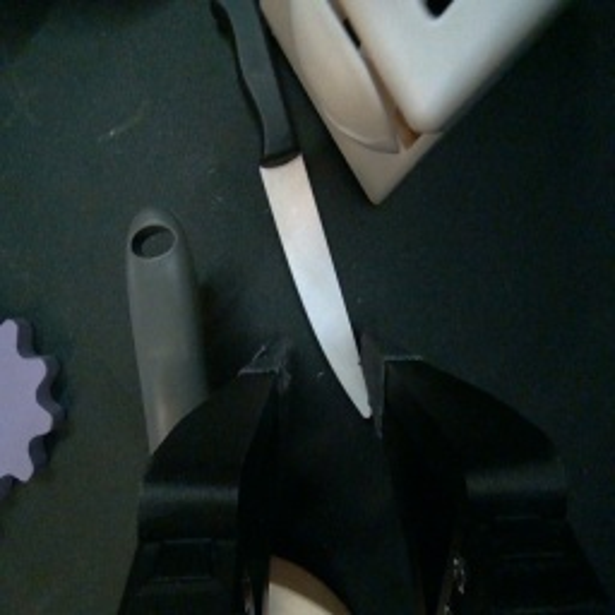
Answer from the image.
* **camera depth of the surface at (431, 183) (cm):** 14.9
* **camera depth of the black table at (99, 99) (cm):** 14.3
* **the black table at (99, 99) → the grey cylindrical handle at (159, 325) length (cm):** 7.7
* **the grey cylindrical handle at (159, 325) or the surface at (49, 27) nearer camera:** grey cylindrical handle at (159, 325)
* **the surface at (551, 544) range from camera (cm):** 6.9
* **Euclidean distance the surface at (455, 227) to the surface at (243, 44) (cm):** 9.7
